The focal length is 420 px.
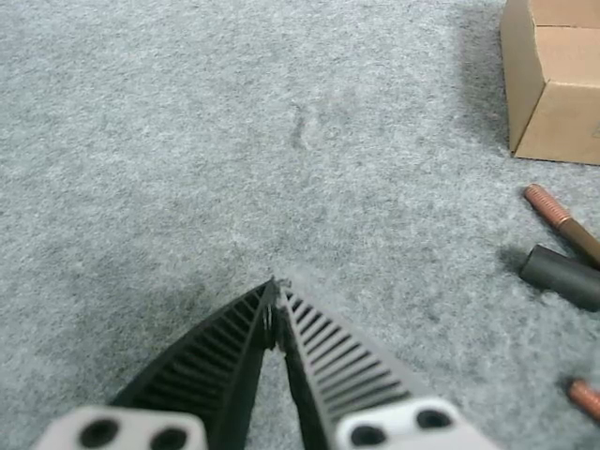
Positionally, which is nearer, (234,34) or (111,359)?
(111,359)

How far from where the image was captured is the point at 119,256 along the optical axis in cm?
23.5

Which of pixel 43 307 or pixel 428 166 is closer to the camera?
pixel 43 307

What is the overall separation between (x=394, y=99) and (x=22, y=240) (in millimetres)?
251

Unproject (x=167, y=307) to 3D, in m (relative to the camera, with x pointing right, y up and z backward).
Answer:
(-0.067, -0.041, -0.213)

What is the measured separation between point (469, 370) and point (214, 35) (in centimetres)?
33.1

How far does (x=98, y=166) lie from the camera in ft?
0.93

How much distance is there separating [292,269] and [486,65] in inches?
8.46

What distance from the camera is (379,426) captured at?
73mm

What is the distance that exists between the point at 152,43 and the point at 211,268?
0.817ft

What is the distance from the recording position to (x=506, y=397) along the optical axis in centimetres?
17.2

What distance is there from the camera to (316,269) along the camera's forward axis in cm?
21.7

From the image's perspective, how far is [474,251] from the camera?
214 millimetres

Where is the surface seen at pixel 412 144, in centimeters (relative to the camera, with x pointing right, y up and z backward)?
(7.0, 5.0, -26.5)

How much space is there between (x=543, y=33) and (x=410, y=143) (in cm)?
15.6

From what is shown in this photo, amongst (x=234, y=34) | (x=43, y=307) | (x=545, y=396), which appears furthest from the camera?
(x=234, y=34)

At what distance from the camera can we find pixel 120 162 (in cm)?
28.3

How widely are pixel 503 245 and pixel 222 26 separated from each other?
30.2 centimetres

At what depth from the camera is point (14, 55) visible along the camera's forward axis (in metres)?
0.39

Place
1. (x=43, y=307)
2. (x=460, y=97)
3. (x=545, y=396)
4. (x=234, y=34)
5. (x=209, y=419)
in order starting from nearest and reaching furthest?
(x=209, y=419) → (x=545, y=396) → (x=43, y=307) → (x=460, y=97) → (x=234, y=34)

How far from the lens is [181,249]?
0.23 meters

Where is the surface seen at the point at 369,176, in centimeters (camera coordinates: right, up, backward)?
(4.2, 2.9, -25.2)
